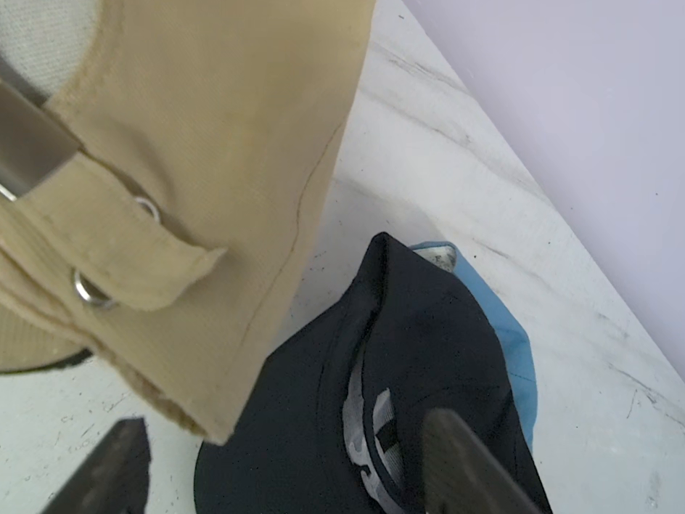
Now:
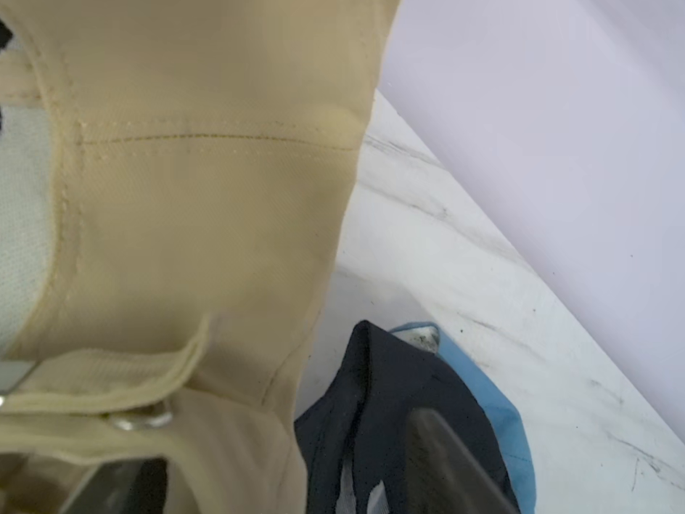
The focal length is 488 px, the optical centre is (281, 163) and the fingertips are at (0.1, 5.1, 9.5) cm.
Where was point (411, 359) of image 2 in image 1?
[427, 275]
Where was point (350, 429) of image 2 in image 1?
[361, 336]
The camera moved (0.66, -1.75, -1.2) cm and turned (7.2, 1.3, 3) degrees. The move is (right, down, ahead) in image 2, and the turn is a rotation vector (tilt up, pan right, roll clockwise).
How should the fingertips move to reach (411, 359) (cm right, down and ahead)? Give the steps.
Same point in image 1: (427, 275)
Lens distortion: small, but non-square pixels can throw off triangulation
Estimated depth ≈ 30.5 cm
Right of the camera ≈ 8.1 cm
Down from the camera ≈ 11.5 cm
From the fingertips = (right, down, depth) - fingertips = (8.1, 11.5, 30.5) - (0.1, 5.1, 9.5) = (8.0, 6.4, 21.0) cm
Between the fingers? no
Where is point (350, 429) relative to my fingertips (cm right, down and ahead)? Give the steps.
Same point in image 1: (361, 336)
Lens distortion: small, but non-square pixels can throw off triangulation
Estimated depth ≈ 28.2 cm
Right of the camera ≈ 4.0 cm
Down from the camera ≈ 14.4 cm
From the fingertips = (right, down, depth) - fingertips = (4.0, 14.4, 28.2) - (0.1, 5.1, 9.5) = (3.9, 9.3, 18.7) cm
Between the fingers? no
